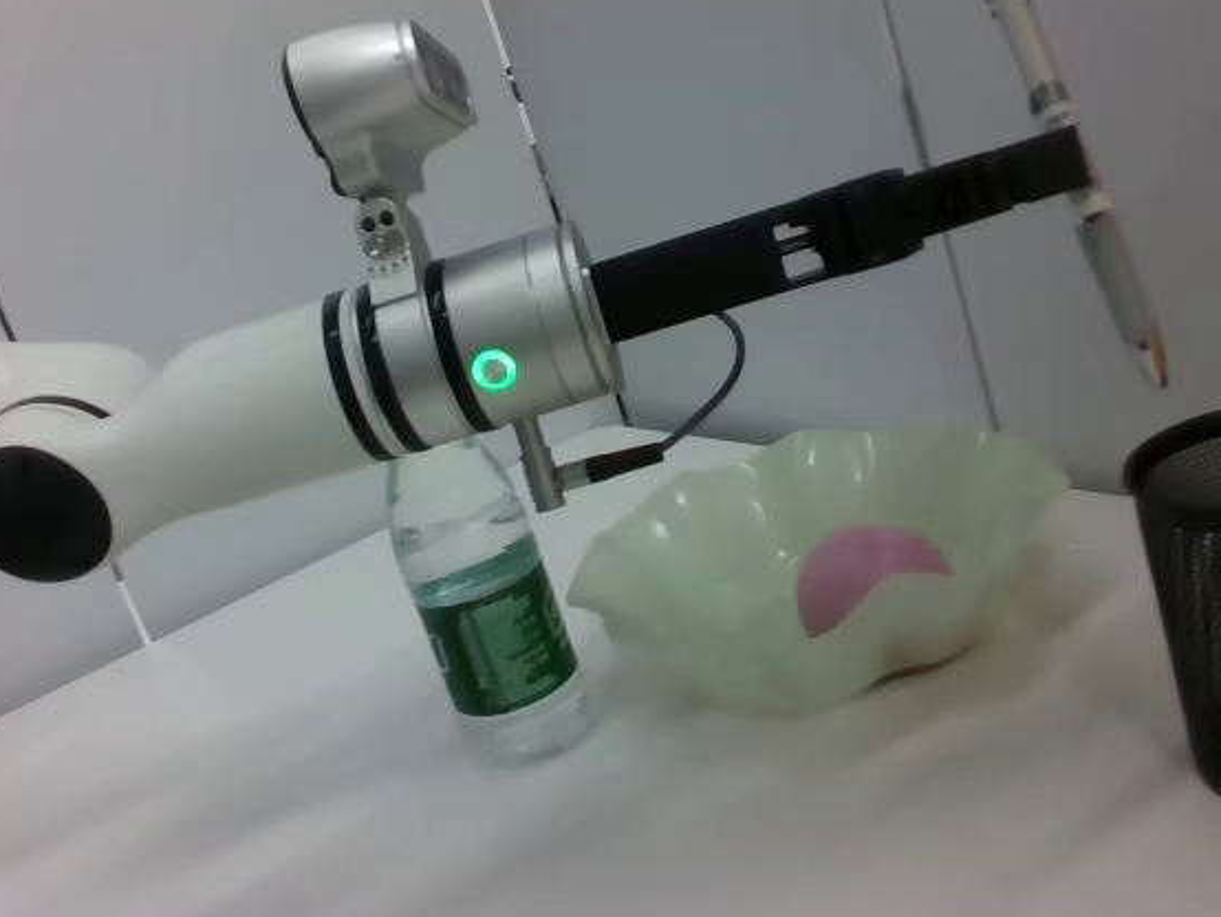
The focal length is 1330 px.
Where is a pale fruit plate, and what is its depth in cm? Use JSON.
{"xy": [693, 574], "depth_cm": 65.5}
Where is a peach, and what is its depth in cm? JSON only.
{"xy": [869, 574], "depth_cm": 53.6}
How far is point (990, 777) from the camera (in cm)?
46.6
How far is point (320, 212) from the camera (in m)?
0.949
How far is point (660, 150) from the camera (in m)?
0.872
